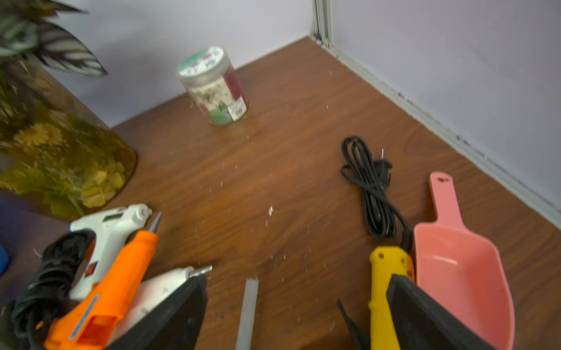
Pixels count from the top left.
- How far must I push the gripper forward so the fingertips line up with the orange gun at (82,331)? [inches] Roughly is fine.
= 1
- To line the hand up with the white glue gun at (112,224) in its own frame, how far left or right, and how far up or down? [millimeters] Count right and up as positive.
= -241, -80
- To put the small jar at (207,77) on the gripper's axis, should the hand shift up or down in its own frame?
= up
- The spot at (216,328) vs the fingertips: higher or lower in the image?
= lower
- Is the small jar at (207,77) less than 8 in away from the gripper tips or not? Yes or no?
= no
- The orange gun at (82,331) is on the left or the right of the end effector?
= left
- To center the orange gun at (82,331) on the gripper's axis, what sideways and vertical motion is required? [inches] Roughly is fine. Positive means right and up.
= -7, -3
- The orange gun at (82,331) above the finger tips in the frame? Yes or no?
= no
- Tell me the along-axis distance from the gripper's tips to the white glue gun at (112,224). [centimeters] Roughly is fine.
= 14
